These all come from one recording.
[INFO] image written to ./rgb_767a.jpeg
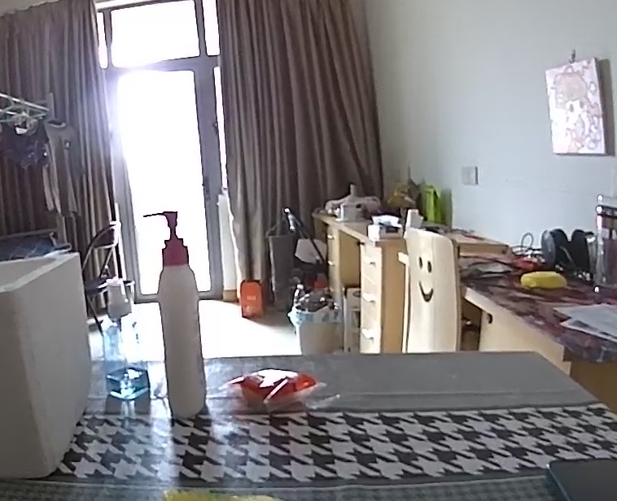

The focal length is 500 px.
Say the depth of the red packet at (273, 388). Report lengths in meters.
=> I'd estimate 0.48 m.
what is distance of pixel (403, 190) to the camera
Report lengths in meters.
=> About 3.03 m.
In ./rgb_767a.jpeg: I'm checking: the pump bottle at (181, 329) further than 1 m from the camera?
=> no
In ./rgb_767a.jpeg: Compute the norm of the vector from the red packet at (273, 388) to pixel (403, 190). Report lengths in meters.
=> 2.67 m
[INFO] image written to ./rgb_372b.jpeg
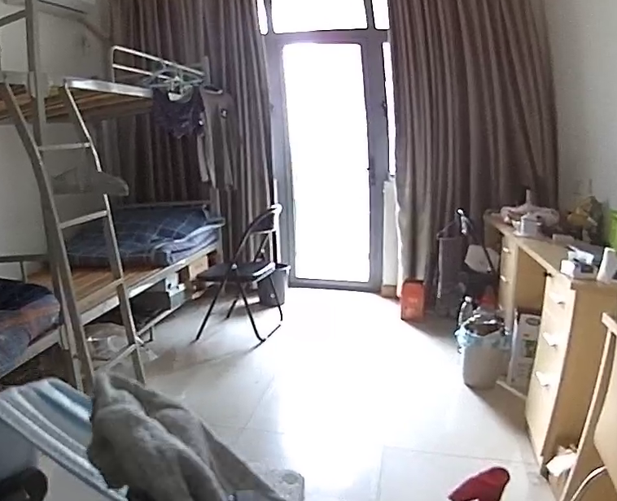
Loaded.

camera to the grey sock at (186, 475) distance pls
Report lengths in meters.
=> Roughly 0.10 m from the viewpoint.
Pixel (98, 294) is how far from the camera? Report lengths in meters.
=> It's 2.15 m away.
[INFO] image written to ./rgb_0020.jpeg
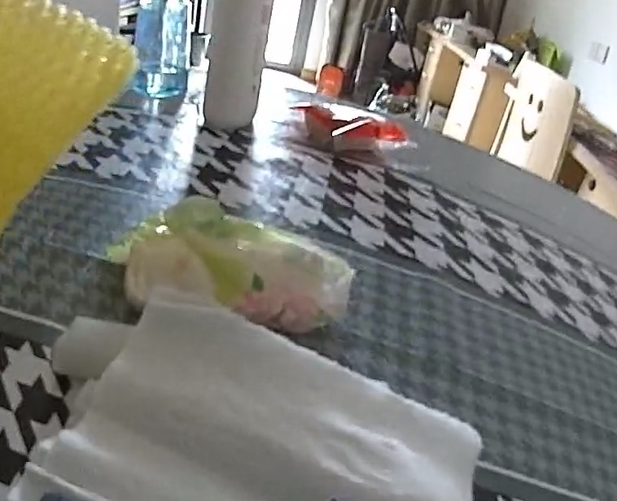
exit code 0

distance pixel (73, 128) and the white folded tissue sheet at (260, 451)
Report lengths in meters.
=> Roughly 0.10 m in a straight line.
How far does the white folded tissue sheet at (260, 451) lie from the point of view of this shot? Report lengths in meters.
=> About 0.12 m.
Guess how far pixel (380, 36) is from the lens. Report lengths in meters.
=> Depth: 2.97 m.
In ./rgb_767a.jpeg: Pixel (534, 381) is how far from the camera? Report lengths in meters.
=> 0.56 m from the camera.
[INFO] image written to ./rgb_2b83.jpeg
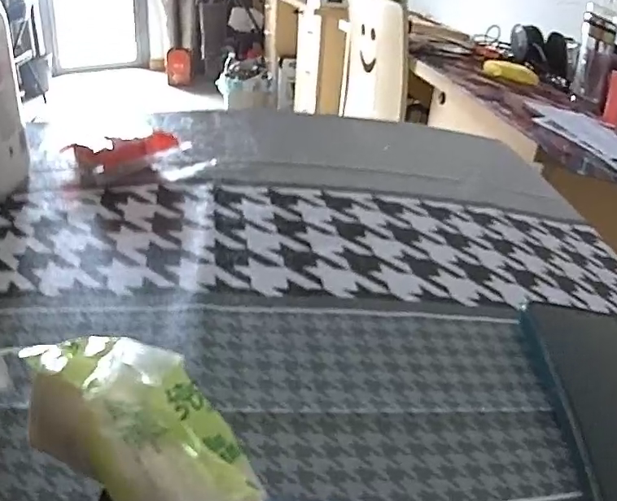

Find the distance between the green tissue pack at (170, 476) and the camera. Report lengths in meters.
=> That's 0.09 m.
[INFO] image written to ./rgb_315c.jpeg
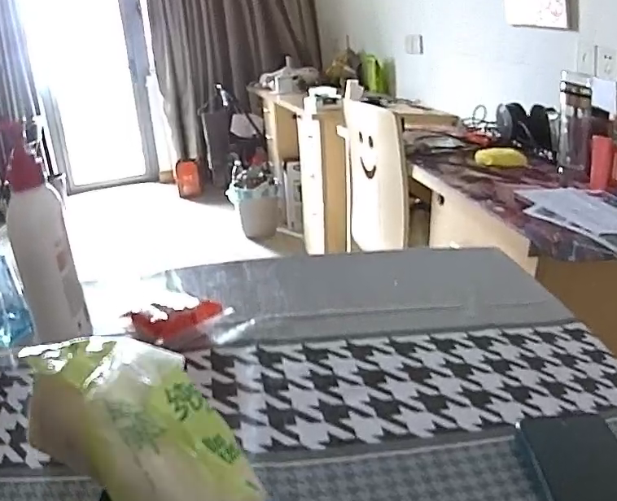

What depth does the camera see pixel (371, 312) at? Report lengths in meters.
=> The camera is 0.43 m from pixel (371, 312).
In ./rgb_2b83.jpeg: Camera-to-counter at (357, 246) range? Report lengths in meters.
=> 0.29 m from the camera.
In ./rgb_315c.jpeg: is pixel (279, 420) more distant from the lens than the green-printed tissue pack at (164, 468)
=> yes
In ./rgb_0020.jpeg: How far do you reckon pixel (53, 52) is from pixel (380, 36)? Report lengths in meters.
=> That's roughly 3.19 m.
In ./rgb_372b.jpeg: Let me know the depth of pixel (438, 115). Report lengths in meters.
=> Close to 3.41 m.
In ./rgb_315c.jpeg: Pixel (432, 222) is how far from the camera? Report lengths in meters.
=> The depth is 0.99 m.
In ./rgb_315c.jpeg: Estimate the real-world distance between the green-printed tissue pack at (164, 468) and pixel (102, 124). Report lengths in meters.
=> Estimated: 3.93 m.
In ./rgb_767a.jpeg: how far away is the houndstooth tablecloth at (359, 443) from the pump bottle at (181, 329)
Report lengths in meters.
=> Best guess: 0.19 m.
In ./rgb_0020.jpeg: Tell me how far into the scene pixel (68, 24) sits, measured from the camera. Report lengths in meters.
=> Depth: 0.13 m.
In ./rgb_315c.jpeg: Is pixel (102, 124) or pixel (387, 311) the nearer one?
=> The closer one is pixel (387, 311).
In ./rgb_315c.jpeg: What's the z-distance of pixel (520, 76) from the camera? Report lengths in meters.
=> 1.41 m, roughly.
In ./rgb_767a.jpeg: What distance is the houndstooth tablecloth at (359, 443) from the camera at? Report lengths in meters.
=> The houndstooth tablecloth at (359, 443) sits about 0.42 m away.
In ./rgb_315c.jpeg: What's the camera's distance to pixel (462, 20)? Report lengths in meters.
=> I'd say 1.66 m.
